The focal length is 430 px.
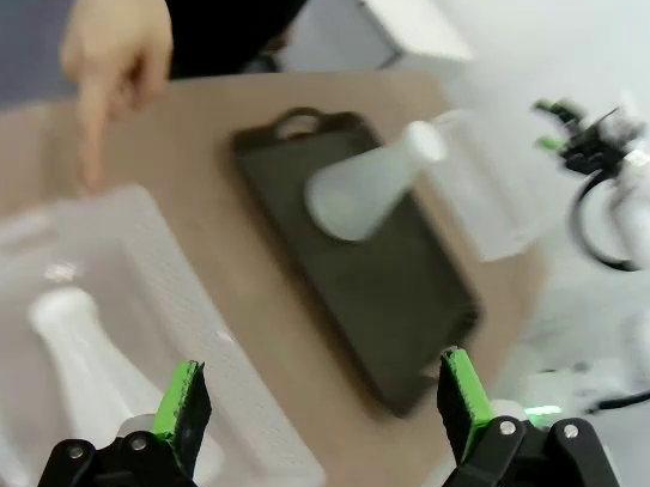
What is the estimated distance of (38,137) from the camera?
360 mm

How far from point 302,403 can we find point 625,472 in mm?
2149

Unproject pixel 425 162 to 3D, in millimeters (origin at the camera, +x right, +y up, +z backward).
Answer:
(108, 87, -452)

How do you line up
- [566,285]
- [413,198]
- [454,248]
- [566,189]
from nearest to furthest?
[413,198]
[454,248]
[566,189]
[566,285]

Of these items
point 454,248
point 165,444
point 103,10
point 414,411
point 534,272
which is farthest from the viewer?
point 534,272

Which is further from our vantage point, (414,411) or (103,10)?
(414,411)

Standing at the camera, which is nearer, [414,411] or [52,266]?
[52,266]

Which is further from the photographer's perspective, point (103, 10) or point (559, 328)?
point (559, 328)

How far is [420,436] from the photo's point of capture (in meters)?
0.51

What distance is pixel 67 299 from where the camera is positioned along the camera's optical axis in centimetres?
28.6

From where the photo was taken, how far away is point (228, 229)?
465 mm

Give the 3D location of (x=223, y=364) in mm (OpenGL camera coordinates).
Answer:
(-85, -101, -347)

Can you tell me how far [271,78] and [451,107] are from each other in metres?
0.56

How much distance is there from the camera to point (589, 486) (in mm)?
75

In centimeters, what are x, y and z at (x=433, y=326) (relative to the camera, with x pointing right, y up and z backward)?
(15.8, -11.9, -60.7)

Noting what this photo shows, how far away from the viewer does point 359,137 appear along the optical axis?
678 mm

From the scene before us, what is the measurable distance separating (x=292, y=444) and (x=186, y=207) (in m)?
0.26

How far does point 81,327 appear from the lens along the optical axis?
0.932 feet

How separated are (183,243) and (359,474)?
316 mm

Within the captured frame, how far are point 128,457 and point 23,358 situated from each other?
0.901 feet

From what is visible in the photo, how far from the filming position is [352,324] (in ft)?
1.68

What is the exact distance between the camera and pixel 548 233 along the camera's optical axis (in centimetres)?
155.7

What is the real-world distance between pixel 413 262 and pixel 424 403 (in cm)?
20.9
